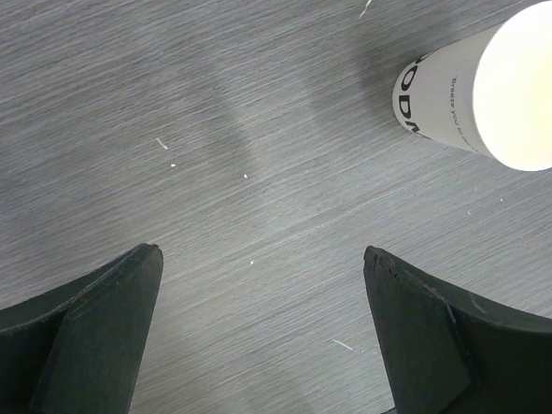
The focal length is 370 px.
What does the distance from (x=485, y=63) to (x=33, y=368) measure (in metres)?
0.218

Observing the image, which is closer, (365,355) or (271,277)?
(271,277)

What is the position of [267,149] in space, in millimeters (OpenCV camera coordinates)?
(-7, -45, 285)

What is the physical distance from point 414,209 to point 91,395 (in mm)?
294

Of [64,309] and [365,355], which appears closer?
[64,309]

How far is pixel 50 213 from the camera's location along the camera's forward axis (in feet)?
0.869

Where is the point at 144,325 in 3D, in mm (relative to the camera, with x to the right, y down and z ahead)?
(-46, 41, 127)

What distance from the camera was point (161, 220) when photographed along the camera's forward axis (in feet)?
0.928

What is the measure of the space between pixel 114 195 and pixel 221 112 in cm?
10.1

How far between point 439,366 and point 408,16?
276 millimetres

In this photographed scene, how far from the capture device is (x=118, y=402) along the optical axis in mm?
105

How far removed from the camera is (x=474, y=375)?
0.072 m

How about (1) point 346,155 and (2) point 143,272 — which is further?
(1) point 346,155

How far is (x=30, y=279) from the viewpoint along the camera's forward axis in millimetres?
274

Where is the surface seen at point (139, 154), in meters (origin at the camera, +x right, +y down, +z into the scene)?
(-0.100, -0.038, 0.267)

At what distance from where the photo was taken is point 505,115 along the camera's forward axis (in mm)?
195

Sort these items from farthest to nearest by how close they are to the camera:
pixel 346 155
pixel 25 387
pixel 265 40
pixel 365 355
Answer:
pixel 365 355 → pixel 346 155 → pixel 265 40 → pixel 25 387

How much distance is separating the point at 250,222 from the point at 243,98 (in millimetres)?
97

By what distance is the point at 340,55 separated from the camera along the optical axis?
27.8cm

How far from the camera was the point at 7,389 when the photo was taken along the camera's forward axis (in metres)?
0.061

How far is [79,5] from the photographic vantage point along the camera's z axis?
235 mm

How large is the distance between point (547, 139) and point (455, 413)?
185 millimetres

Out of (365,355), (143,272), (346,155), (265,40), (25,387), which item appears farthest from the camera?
(365,355)
